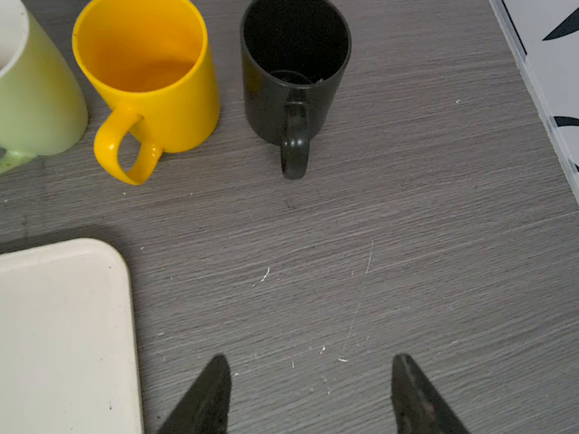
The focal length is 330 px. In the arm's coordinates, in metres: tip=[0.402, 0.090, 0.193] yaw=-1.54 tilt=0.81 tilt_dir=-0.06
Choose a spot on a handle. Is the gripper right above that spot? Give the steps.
Handle: pixel (11, 159)
Where the gripper would land: (287, 329)
Offset right in the image ~ -0.207 m
Offset up in the image ~ 0.115 m
Image right, in the arm's axes = (cos(yaw), sin(yaw)) = (cos(-1.54), sin(-1.54)) = (0.031, -1.000)
Image up, in the arm's axes = (-sin(yaw), cos(yaw)) = (1.000, 0.031)
Move = offset right * image right + offset up * image up = -0.207 * (0.031, -1.000) + 0.115 * (1.000, 0.031) = (0.109, 0.211) m
Target = tip + move = (0.402, 0.090) + (0.109, 0.211) = (0.511, 0.301) m
Distance to move = sqrt(0.109**2 + 0.211**2) = 0.237 m
Lined up (within 0.02 m)? 0.237 >= 0.02, so no
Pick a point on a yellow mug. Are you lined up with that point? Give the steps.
Yellow mug: pixel (138, 35)
Where the gripper would land: (287, 329)
Offset right in the image ~ -0.116 m
Offset up in the image ~ 0.197 m
Image right, in the arm's axes = (cos(yaw), sin(yaw)) = (cos(-1.54), sin(-1.54)) = (0.031, -1.000)
Image up, in the arm's axes = (-sin(yaw), cos(yaw)) = (1.000, 0.031)
Move = offset right * image right + offset up * image up = -0.116 * (0.031, -1.000) + 0.197 * (1.000, 0.031) = (0.193, 0.122) m
Target = tip + move = (0.402, 0.090) + (0.193, 0.122) = (0.595, 0.212) m
Distance to move = sqrt(0.193**2 + 0.122**2) = 0.228 m
Lined up (within 0.02 m)? 0.228 >= 0.02, so no
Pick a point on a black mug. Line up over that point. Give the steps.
Black mug: pixel (295, 31)
Where the gripper would land: (287, 329)
Offset right in the image ~ 0.002 m
Offset up in the image ~ 0.222 m
Image right, in the arm's axes = (cos(yaw), sin(yaw)) = (cos(-1.54), sin(-1.54)) = (0.031, -1.000)
Image up, in the arm's axes = (-sin(yaw), cos(yaw)) = (1.000, 0.031)
Move = offset right * image right + offset up * image up = 0.002 * (0.031, -1.000) + 0.222 * (1.000, 0.031) = (0.222, 0.005) m
Target = tip + move = (0.402, 0.090) + (0.222, 0.005) = (0.624, 0.095) m
Distance to move = sqrt(0.222**2 + 0.005**2) = 0.222 m
Already lined up (within 0.02 m)? 0.222 >= 0.02, so no
